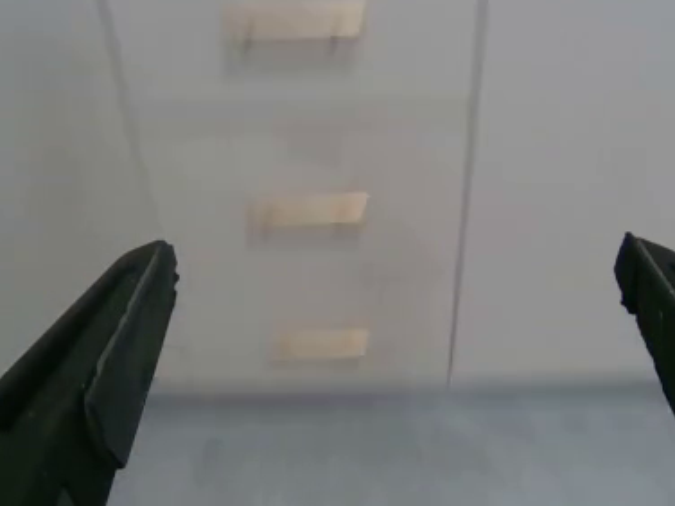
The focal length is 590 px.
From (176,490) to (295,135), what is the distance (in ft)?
1.866

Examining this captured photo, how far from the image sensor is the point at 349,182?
2.401 feet

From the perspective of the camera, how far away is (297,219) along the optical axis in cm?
76.3

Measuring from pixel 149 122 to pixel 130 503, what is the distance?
1.850 ft

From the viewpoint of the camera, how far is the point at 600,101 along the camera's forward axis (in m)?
0.682

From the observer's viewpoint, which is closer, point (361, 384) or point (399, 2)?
point (399, 2)

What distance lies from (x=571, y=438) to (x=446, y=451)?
0.211 metres

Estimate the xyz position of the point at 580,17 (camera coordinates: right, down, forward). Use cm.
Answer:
(26.0, -25.3, 62.5)

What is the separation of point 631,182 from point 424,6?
35.6 centimetres

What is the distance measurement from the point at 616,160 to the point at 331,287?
1.339 feet

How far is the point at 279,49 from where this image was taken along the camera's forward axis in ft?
2.091

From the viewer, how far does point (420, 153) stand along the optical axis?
28.09 inches

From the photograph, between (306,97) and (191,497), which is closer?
(306,97)

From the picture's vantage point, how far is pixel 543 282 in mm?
836

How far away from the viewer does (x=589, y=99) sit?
680mm

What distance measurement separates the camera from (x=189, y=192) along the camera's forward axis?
73.8cm

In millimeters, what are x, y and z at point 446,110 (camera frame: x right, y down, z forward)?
(126, -165, 681)

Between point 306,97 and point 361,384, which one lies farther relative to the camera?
point 361,384

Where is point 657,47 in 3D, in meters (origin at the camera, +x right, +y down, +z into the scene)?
(0.358, -0.230, 0.648)

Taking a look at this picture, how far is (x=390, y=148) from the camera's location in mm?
707

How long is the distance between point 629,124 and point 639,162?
0.193ft
